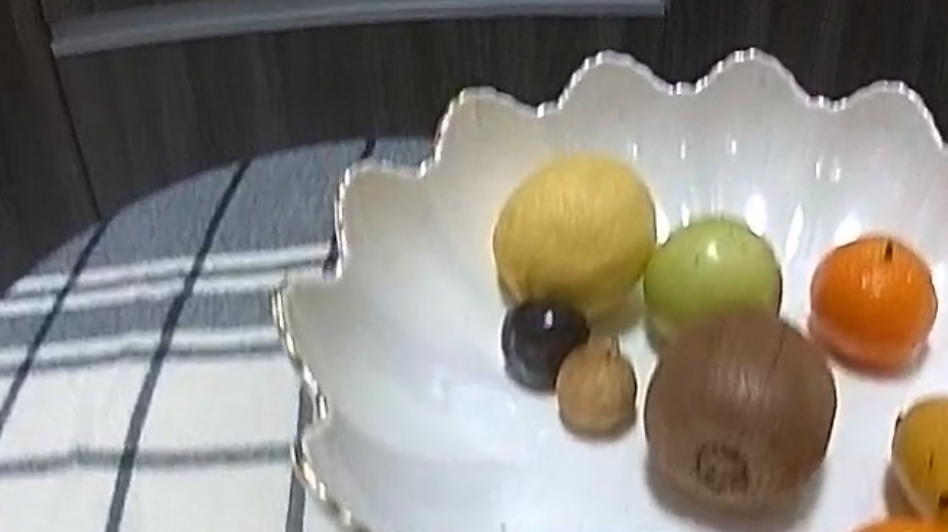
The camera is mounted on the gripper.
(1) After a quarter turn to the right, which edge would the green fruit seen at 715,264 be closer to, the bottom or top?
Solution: Bottom
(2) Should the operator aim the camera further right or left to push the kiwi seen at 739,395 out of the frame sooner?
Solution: Left
